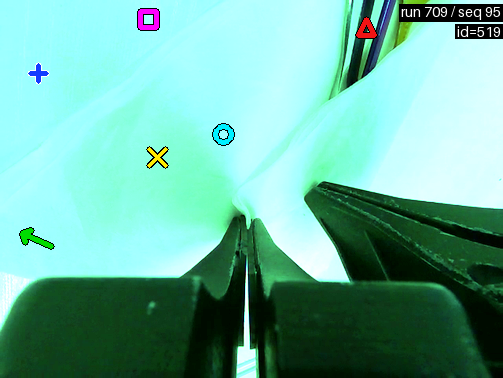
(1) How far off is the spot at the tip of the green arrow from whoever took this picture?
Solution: 9.2 cm
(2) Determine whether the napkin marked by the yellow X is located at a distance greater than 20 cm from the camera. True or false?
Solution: false
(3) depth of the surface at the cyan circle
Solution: 11.1 cm
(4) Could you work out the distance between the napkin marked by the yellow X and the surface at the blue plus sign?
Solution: 3.9 cm
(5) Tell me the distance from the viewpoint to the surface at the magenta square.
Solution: 7.8 cm
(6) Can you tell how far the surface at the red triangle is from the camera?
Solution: 11.6 cm
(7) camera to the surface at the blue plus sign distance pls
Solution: 7.3 cm
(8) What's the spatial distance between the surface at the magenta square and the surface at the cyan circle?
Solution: 4.3 cm
